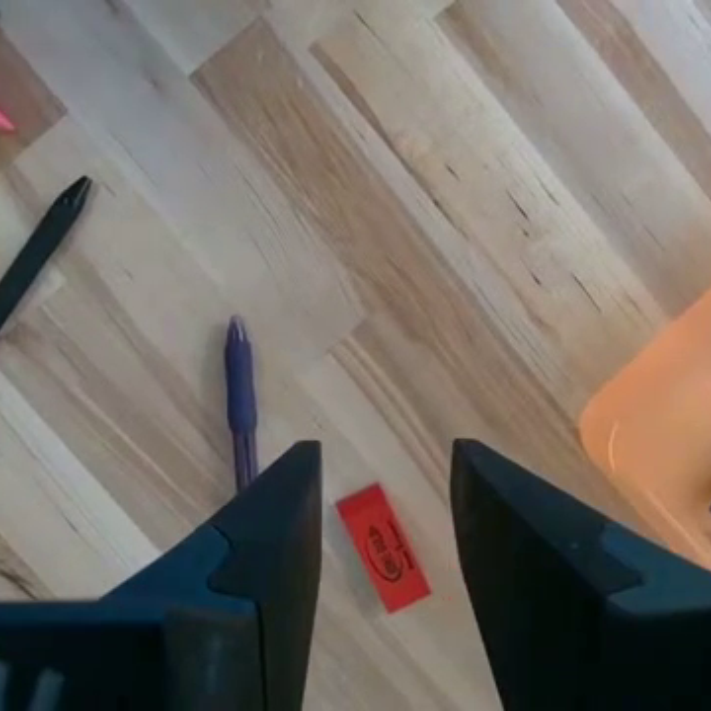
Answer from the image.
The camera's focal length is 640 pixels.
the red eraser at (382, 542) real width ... 1.9 centimeters
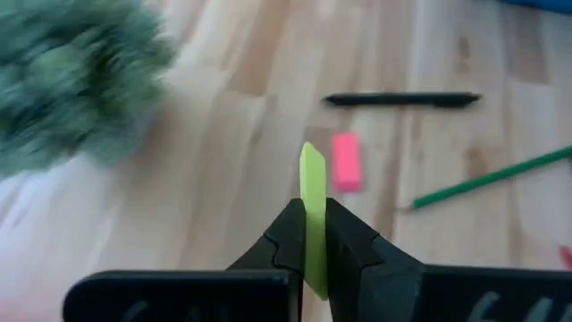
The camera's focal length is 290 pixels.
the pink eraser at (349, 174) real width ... 2.4 centimeters
